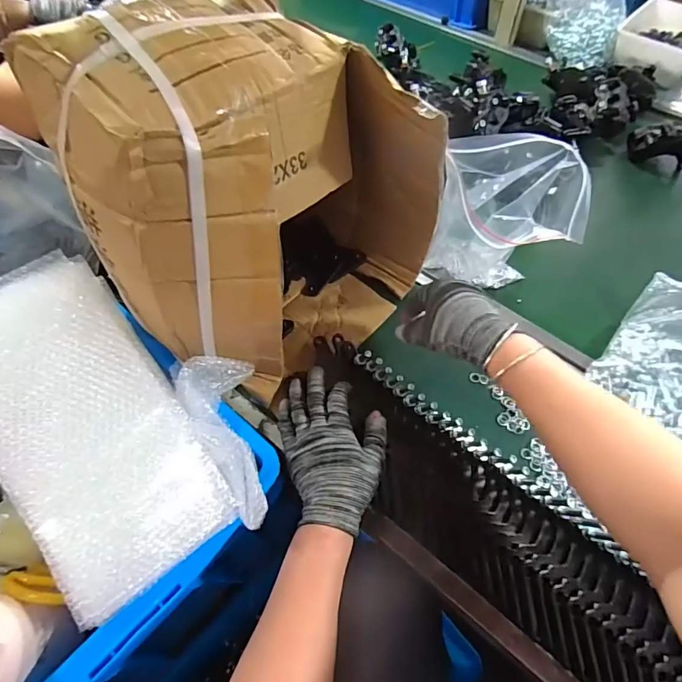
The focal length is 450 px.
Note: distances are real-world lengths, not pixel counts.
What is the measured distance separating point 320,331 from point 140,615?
0.35 m

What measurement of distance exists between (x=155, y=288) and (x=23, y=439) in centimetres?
18.0

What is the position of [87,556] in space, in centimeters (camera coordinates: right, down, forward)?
(-22.0, 18.7, 38.9)

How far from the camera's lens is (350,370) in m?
0.53

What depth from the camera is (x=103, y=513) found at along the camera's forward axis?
0.40 metres

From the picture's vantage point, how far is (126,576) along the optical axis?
1.270 feet

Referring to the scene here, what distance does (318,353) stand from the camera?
548 mm

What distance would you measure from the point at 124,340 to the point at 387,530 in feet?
1.05

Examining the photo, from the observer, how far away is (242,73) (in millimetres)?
356

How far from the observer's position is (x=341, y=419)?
461 mm

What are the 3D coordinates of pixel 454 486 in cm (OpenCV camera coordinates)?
(11.7, 15.0, 46.1)

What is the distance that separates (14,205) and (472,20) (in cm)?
103.8

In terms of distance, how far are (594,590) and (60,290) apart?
56.3 cm

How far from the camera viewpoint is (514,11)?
0.94 meters

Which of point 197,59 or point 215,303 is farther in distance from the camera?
point 215,303

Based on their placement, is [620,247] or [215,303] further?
[620,247]

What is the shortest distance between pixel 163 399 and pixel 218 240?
0.553ft

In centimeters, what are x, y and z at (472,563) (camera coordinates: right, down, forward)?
(12.7, 21.5, 43.0)

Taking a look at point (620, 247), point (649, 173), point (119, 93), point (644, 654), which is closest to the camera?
point (119, 93)

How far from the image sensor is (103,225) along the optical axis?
0.38m

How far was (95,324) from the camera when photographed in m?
0.43

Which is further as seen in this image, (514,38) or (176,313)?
(514,38)

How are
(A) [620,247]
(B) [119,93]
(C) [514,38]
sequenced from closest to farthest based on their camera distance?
(B) [119,93]
(A) [620,247]
(C) [514,38]
